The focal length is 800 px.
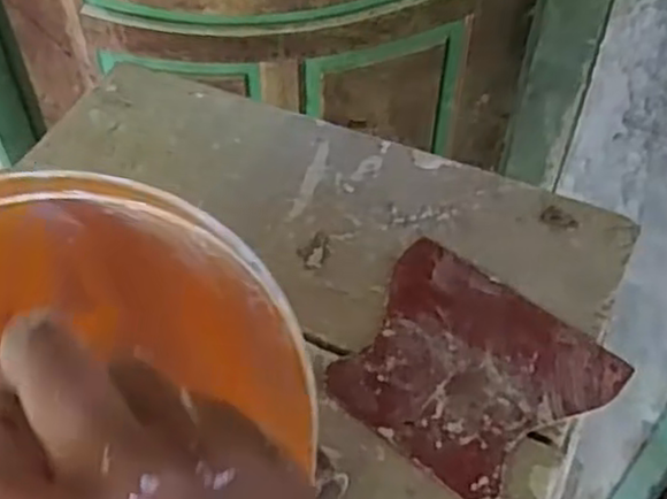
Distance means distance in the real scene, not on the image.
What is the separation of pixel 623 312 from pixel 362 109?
2.206 feet

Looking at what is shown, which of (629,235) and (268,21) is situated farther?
(268,21)

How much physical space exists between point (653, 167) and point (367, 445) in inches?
13.24

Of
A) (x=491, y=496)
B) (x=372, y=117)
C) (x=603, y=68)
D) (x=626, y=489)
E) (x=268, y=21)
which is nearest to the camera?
(x=491, y=496)

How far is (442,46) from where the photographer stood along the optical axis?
1.207m

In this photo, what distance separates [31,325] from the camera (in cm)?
18.6

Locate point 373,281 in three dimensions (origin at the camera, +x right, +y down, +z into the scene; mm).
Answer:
(20, 16, 428)

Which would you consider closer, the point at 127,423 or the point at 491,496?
the point at 127,423

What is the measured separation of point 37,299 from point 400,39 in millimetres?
937

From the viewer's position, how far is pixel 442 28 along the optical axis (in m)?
1.179

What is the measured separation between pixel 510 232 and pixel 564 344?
0.070 meters

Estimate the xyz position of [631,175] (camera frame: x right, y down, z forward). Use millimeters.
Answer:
(216, -55, 607)

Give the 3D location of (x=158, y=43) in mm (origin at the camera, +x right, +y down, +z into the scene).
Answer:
(-256, -302, 1143)

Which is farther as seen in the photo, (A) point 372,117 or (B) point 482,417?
(A) point 372,117

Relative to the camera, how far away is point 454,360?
15.66 inches

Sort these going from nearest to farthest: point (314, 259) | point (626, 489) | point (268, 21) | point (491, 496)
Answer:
point (491, 496)
point (314, 259)
point (626, 489)
point (268, 21)

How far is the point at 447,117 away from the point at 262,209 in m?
0.921

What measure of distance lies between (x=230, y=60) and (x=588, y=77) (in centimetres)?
71.7

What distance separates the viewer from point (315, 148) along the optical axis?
48.4cm

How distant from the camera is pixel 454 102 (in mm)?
1300

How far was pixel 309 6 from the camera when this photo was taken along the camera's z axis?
1.126 meters

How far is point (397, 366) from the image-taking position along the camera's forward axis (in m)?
0.396

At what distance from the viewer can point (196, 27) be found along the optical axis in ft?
3.723
